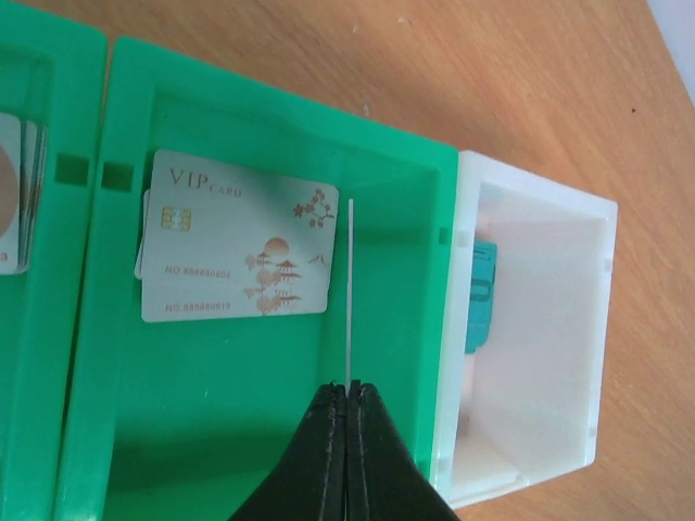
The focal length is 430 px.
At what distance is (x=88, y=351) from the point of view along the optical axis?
10.1cm

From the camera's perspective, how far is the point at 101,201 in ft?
0.33

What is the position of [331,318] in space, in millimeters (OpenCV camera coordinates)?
(-6, 31, 214)

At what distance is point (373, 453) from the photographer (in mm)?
64

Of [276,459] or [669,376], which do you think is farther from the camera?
[669,376]

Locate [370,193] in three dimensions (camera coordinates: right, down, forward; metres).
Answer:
(0.012, -0.029, 0.195)

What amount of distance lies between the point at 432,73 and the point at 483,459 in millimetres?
236

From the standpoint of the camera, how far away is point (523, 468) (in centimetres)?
24.8

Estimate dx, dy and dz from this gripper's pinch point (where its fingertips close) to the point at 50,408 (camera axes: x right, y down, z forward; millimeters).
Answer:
(-69, 2, 3)

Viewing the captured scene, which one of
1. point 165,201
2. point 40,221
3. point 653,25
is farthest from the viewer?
point 653,25

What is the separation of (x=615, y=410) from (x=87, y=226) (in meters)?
0.45

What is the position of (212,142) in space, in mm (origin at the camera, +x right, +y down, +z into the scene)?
(-49, -42, 157)

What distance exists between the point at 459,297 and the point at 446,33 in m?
0.19

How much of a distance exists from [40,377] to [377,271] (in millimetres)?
126

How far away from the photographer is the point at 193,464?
0.624ft

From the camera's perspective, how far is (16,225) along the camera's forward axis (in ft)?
0.47

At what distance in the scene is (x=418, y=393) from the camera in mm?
160

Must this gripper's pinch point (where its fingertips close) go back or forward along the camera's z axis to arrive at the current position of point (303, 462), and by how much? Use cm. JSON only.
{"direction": "back", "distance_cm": 3.4}

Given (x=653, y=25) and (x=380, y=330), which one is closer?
(x=380, y=330)

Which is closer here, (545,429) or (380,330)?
(380,330)

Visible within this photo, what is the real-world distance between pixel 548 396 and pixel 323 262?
0.15 m

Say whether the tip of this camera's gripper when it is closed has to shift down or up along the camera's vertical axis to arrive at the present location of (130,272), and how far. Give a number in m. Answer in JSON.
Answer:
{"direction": "up", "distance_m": 0.030}

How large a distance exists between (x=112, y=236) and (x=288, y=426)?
0.14 meters

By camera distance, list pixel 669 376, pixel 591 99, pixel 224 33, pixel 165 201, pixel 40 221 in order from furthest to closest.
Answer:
1. pixel 669 376
2. pixel 591 99
3. pixel 224 33
4. pixel 165 201
5. pixel 40 221

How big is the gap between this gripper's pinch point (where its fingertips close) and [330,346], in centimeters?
11.8

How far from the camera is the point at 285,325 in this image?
0.691 ft

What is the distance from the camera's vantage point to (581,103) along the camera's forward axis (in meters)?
0.34
